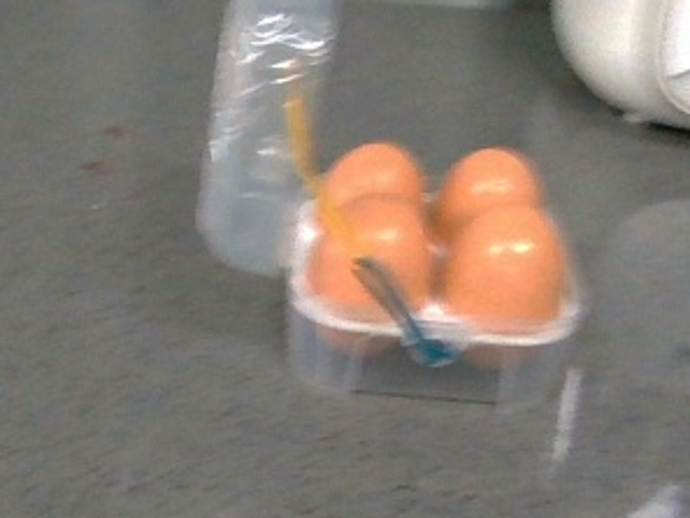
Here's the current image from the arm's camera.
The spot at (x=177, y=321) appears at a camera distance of 35.2cm.
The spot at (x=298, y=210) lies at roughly 31.4cm from the camera.
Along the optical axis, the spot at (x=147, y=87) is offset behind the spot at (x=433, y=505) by 28.1cm.
